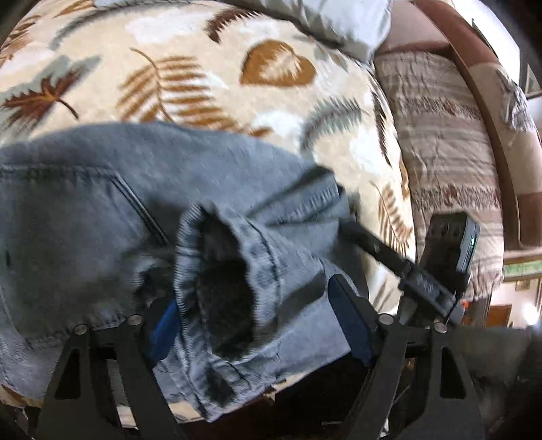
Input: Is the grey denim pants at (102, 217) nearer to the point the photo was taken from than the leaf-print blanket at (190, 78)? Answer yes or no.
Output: Yes
